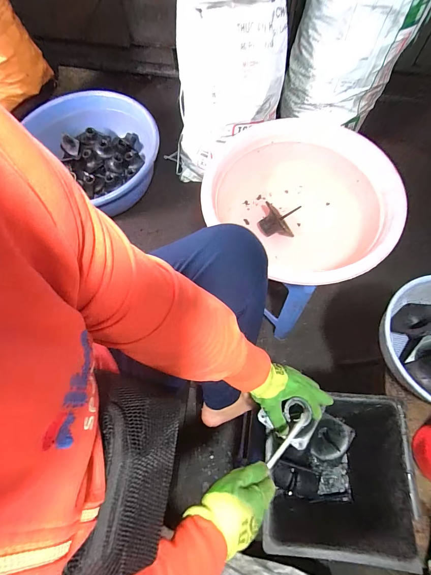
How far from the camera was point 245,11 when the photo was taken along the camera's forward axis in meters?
0.85

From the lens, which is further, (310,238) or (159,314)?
(310,238)

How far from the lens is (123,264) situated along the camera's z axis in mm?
222

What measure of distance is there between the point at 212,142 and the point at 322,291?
28.93 inches

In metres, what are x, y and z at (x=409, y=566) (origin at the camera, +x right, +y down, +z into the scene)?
(0.282, 0.405, 0.414)

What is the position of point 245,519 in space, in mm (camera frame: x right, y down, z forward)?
(37, 282, 346)

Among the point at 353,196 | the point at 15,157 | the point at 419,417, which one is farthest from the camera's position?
the point at 353,196

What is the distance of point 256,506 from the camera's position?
34.9cm

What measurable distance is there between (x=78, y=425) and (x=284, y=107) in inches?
56.21

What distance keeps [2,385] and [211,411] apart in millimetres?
558

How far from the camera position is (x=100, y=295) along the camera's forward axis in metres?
0.20

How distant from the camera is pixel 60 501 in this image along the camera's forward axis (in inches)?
6.55

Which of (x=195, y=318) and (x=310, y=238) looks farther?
(x=310, y=238)

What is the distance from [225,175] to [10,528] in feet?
2.29

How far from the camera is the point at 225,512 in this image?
346 millimetres

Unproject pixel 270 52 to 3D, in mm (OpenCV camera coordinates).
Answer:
(179, -760, 923)

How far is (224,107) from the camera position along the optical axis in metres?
1.04

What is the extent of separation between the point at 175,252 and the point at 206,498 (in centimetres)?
32.4

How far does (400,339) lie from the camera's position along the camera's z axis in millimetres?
626

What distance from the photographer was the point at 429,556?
47.9 centimetres

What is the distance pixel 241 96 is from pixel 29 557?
1.20 m

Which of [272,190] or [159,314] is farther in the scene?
[272,190]

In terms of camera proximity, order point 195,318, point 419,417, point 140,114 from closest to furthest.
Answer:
point 195,318, point 419,417, point 140,114
